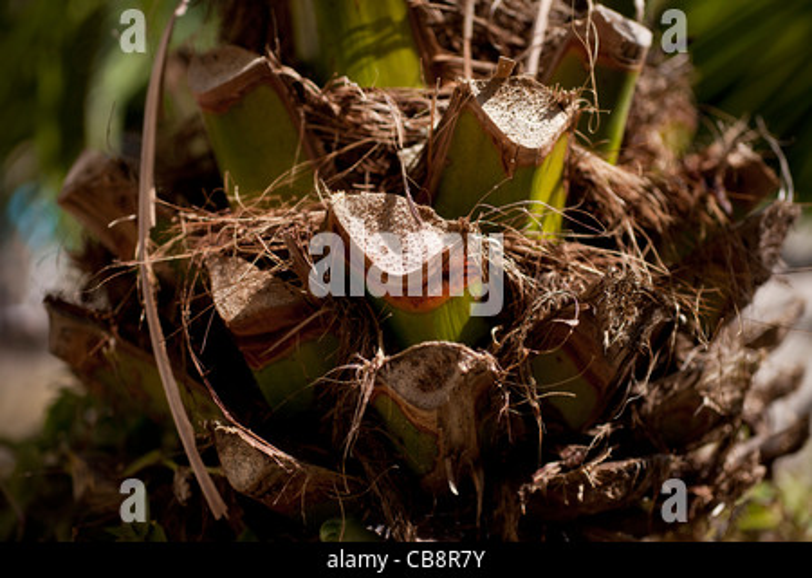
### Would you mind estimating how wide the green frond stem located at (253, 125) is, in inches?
Around 2.0 in, I'd say.

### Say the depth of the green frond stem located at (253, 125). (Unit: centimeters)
About 68.6 cm from the camera.

